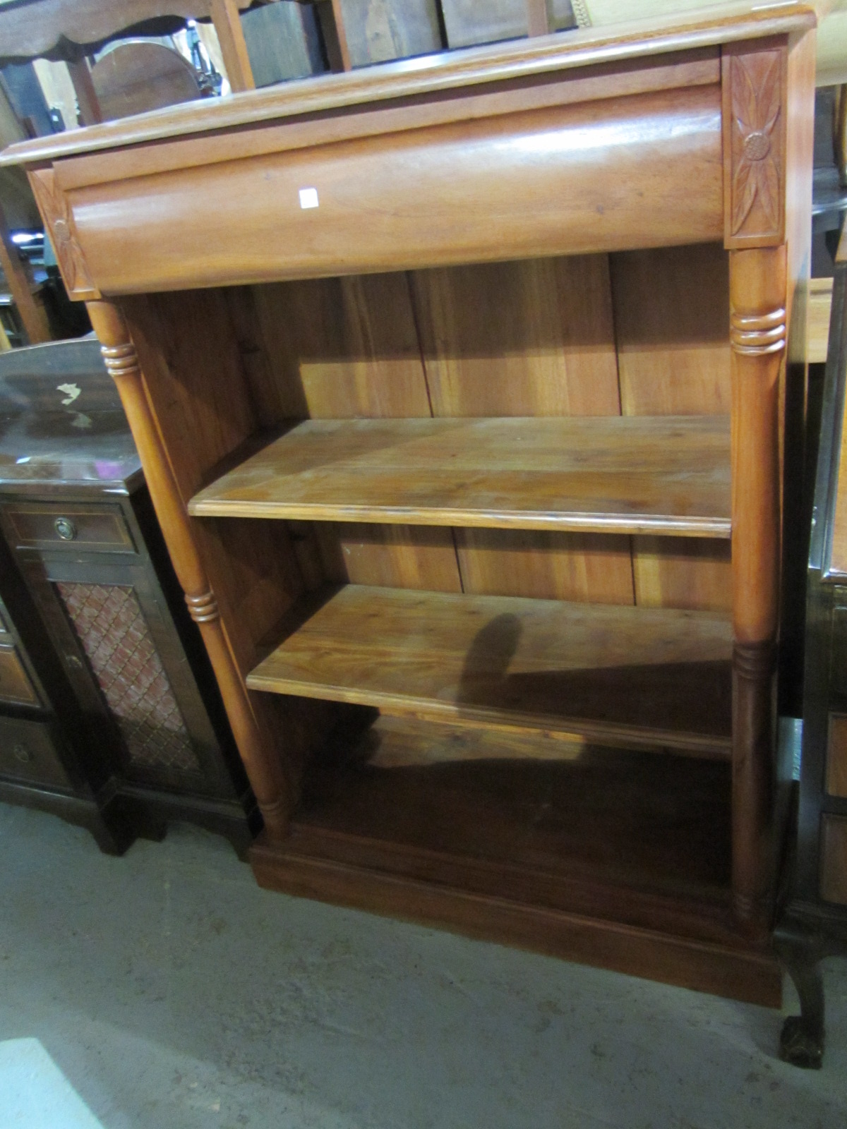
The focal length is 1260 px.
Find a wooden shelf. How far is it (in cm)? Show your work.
Position in the image: (487, 474)
Opposite edges: (189, 506), (726, 474)
Size in the image = sqrt((726 - 189)**2 + (506 - 474)**2) = 538 px
Physical size ~ 79.4 cm
Distance = focal length * physical size / size in the image = 1260 * 79.4 / 538 = 186.0 cm
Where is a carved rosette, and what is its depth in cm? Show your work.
Position in the image: (754, 147)
Opposite edges: (754, 52), (754, 244)
Size in the image = 244 - 52 = 192 px
Physical size ~ 21.3 cm
Distance = focal length * physical size / size in the image = 1260 * 21.3 / 192 = 139.8 cm
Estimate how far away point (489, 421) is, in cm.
202.5
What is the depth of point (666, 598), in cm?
208.7
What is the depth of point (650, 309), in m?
1.845
